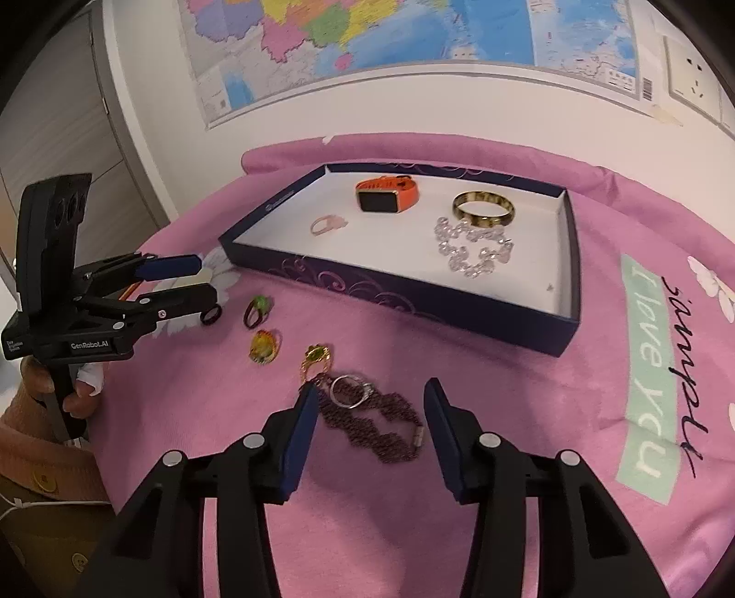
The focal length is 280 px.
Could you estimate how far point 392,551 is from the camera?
0.09m

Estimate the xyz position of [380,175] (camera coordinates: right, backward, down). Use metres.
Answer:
(0.013, -0.306, -0.170)

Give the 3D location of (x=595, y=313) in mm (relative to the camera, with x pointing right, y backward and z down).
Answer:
(154, -147, -4)

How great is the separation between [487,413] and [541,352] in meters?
0.05

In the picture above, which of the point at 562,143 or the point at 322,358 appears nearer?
the point at 322,358

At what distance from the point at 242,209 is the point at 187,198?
36.33 inches

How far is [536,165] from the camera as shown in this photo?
0.855ft

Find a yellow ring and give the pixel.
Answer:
(263,347)

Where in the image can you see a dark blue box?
[414, 295]

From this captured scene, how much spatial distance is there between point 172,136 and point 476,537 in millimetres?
1221

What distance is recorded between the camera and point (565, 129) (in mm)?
218

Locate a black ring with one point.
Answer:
(210, 315)

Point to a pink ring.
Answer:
[326, 226]

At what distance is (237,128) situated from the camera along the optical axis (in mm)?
512

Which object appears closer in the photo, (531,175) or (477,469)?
(477,469)

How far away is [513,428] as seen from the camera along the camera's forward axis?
0.12m

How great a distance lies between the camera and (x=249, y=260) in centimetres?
23.3

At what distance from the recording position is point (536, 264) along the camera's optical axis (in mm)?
186

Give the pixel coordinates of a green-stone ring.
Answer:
(257, 311)

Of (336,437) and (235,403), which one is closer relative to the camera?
(336,437)

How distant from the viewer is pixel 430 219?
245 mm

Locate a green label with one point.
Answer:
(653, 391)

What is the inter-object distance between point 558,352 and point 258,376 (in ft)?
0.59
